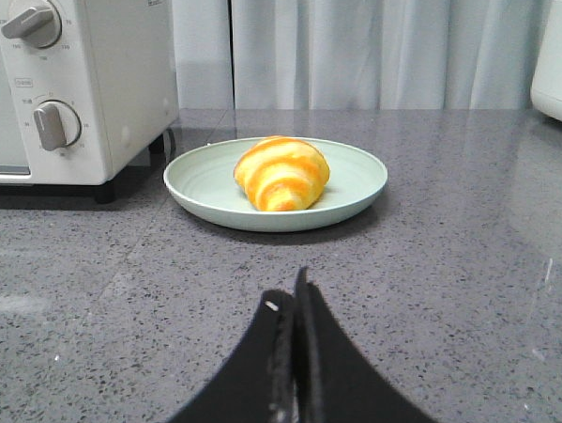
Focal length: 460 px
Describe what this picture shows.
A yellow-orange and white croissant-shaped item sits on a pale green plate on a speckled gray countertop, with a white appliance with knobs to the left and dark gripper fingers in the foreground.
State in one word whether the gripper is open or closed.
Closed
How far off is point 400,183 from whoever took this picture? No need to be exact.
Close to 46 cm.
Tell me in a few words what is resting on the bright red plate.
The plate is pale green, not red; it holds a croissant-shaped item.
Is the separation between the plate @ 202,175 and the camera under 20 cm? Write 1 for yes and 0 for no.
0
